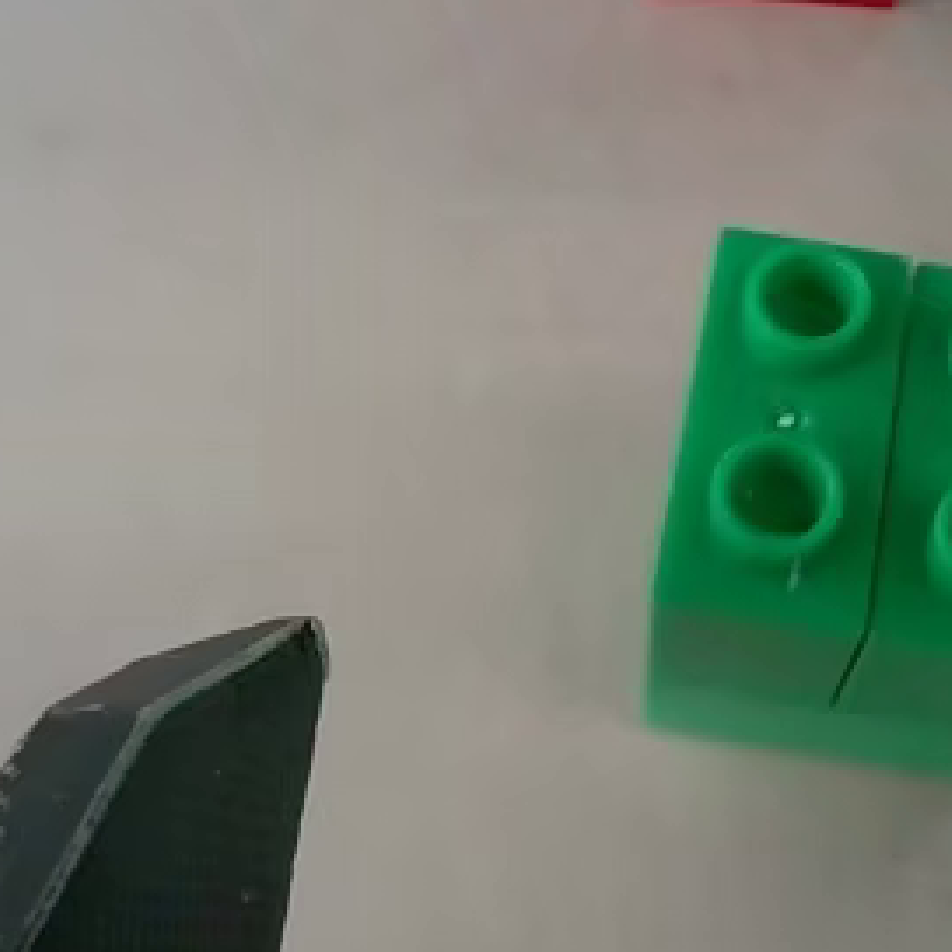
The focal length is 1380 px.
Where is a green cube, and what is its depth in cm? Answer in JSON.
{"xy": [873, 502], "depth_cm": 10.3}
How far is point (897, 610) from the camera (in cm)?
10.1
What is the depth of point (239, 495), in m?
0.130
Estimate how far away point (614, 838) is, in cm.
12.1
